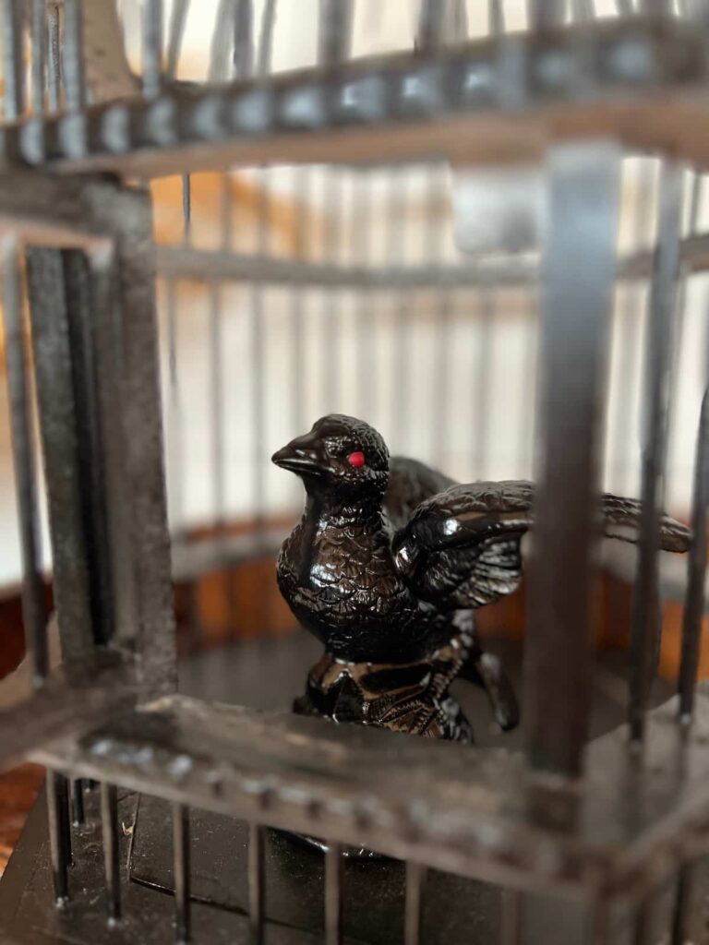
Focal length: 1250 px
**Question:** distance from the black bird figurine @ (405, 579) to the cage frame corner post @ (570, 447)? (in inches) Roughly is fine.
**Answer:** They're about 4 in apart.

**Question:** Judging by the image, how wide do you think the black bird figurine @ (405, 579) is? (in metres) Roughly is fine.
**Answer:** About 0.11 m, judging by the image.

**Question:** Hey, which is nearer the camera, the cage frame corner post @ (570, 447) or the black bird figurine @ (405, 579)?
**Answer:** It looks like the cage frame corner post is nearer.

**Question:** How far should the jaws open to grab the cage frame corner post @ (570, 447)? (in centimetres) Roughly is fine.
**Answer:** Just about 1 cm.

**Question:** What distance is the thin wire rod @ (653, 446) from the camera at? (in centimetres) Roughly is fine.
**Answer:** About 26 cm.

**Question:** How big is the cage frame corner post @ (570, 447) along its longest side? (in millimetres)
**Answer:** It measures roughly 120 mm.

